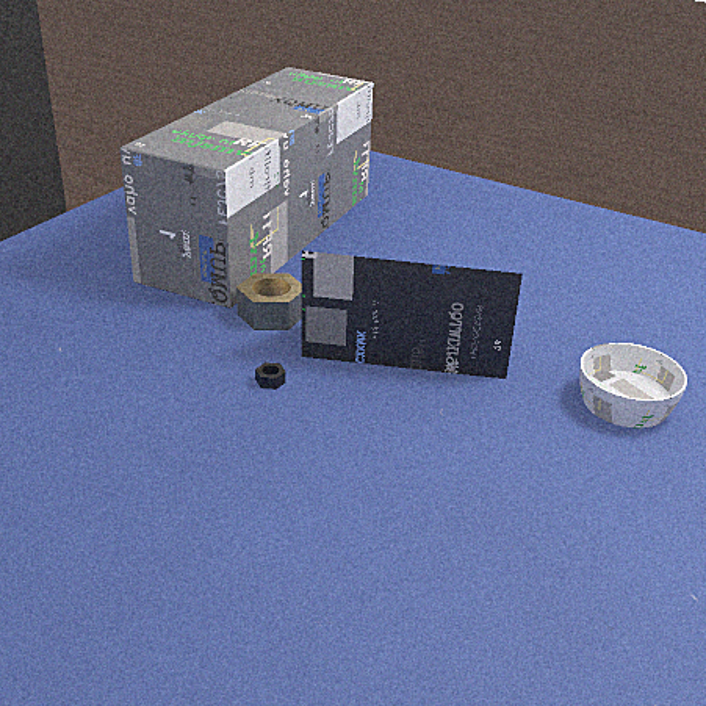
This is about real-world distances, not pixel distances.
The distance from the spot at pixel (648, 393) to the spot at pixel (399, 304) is 5.1 in.
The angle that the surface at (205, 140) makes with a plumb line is 90°.
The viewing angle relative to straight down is 58°.
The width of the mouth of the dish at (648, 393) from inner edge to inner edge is 1.9 in.
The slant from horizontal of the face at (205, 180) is 90°.
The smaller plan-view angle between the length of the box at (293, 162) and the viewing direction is 23°.
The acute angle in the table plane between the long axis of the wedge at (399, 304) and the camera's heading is 83°.
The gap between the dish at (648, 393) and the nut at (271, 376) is 5.5 in.
